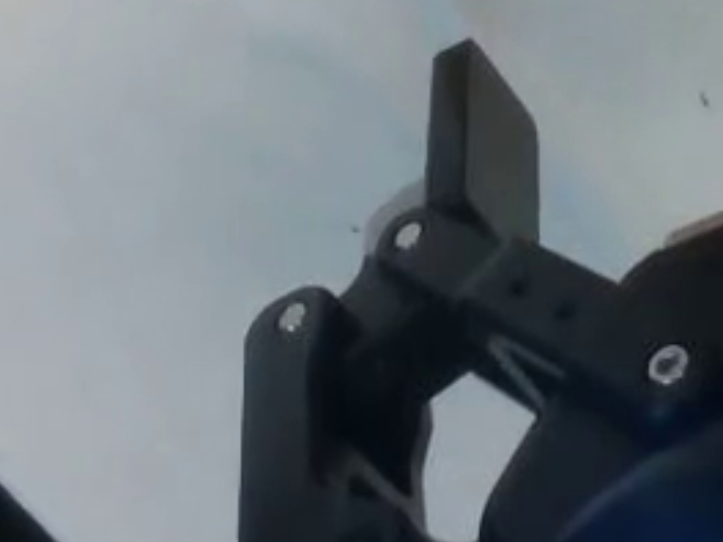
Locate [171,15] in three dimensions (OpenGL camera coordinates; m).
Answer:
(-0.048, 0.065, -0.428)

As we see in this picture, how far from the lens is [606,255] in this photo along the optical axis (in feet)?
1.53

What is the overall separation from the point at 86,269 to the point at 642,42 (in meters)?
0.19

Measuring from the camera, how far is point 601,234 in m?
0.46

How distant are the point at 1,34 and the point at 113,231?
7.4 cm

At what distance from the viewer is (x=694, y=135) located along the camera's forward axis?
425 mm

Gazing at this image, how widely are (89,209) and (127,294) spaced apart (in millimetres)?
36

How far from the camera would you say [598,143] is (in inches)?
17.05

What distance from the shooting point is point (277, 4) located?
0.42 meters

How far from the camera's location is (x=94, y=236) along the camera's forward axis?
1.634 ft

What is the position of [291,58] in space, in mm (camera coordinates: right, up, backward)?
(-18, 55, -431)

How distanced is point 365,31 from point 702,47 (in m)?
0.09

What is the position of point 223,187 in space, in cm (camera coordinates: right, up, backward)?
(-3.8, 2.4, -47.3)

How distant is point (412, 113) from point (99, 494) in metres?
0.23

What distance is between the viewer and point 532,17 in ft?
1.33

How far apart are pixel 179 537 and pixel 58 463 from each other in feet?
0.17

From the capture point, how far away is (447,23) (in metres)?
0.41

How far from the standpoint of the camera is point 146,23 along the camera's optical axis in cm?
43.2
